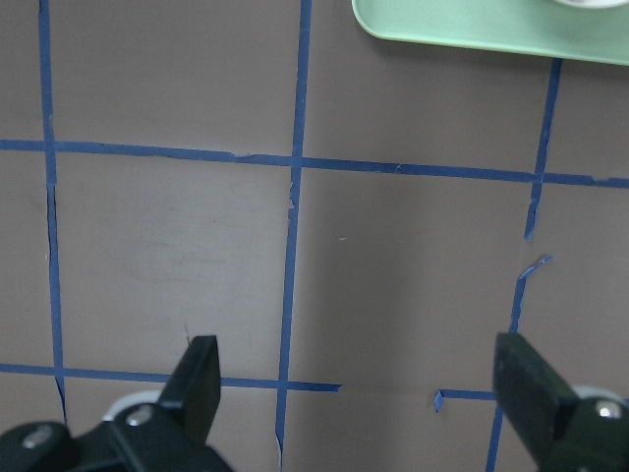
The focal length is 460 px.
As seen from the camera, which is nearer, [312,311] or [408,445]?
[312,311]

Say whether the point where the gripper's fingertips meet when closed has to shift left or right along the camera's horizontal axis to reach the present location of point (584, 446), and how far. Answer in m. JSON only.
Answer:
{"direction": "right", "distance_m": 0.036}

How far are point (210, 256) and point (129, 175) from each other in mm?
109

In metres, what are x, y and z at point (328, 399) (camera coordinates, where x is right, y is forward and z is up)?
(0.006, 0.494, -0.178)

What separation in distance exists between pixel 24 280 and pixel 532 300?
518 millimetres

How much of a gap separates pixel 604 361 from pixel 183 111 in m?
0.503

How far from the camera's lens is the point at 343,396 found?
49.3 cm

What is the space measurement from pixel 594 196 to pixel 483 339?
18.1 cm

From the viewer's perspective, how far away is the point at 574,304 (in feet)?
1.560

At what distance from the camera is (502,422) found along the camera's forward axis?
0.501 meters

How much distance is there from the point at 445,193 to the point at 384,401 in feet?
0.759

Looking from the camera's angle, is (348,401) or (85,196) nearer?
(85,196)

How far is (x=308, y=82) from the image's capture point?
0.427 metres

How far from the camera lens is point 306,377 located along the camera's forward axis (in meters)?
0.488

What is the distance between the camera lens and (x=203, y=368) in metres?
0.127

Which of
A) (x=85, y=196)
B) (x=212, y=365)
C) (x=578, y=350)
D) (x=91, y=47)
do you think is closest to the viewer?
(x=212, y=365)

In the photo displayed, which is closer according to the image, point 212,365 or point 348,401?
point 212,365

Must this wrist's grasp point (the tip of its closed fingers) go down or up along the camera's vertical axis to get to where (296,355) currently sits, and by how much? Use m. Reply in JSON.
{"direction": "down", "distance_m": 0.089}

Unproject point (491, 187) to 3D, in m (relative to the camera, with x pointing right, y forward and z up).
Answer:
(0.165, 0.449, 0.046)

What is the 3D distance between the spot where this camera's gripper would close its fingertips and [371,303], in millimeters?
317

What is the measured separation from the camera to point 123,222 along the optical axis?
45.1cm

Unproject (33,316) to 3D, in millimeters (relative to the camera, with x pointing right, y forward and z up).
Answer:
(-296, 470, -84)

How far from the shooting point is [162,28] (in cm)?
41.6

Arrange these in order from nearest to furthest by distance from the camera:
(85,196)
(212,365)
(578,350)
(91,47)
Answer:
(212,365) < (91,47) < (85,196) < (578,350)

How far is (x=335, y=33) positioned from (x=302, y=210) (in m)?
0.166

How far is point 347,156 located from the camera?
1.449 feet

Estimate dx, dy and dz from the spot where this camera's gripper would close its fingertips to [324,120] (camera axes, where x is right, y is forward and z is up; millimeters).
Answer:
(-10, 275, 146)
